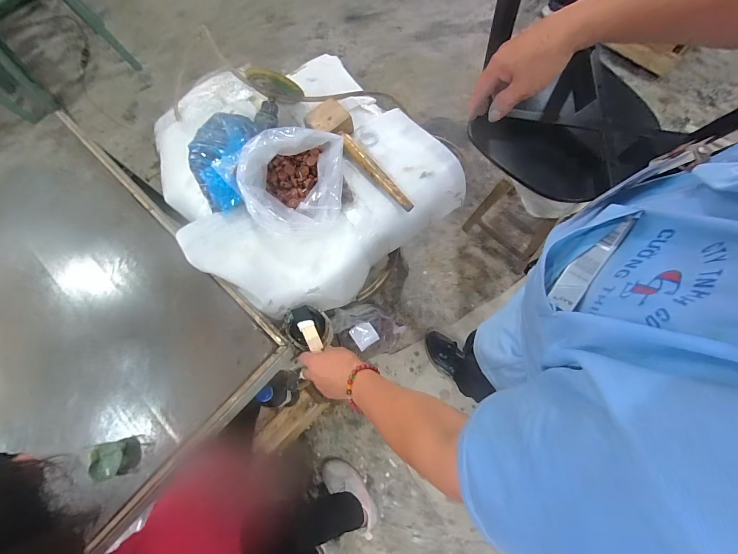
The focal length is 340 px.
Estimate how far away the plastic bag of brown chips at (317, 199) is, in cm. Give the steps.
Edge pixels: (236, 179), (343, 179)
Real size ≈ 18.8 cm
Size in pixels = 343 - 236 = 107 px
Depth = focal length × real size / size in pixels = 340 × 18.8 / 107 = 59.7 cm
